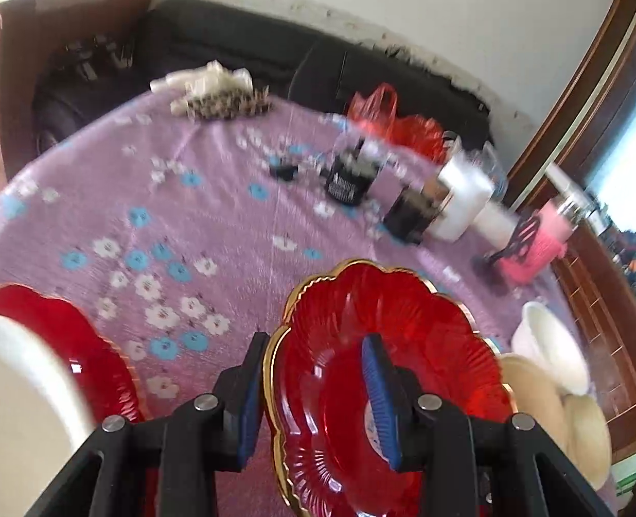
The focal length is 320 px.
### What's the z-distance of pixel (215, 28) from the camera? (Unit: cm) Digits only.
109

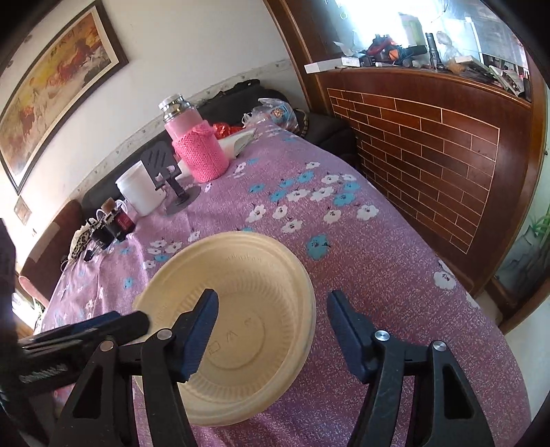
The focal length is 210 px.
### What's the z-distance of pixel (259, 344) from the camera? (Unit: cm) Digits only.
15

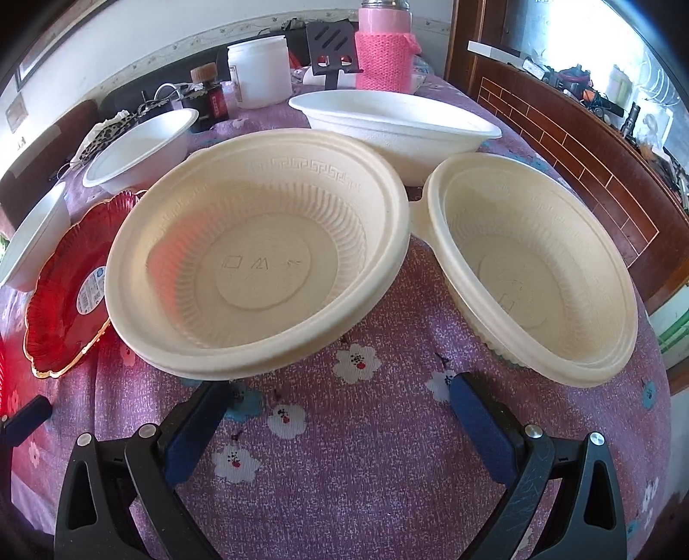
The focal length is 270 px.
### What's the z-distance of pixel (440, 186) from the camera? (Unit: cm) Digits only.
11

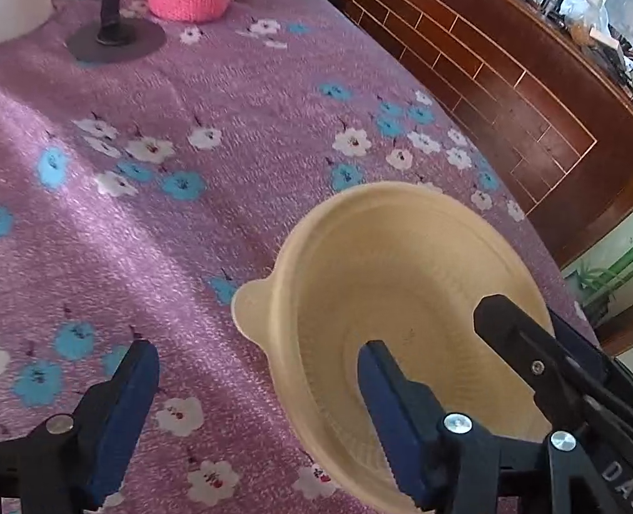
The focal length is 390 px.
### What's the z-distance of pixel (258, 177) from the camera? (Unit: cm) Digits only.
21

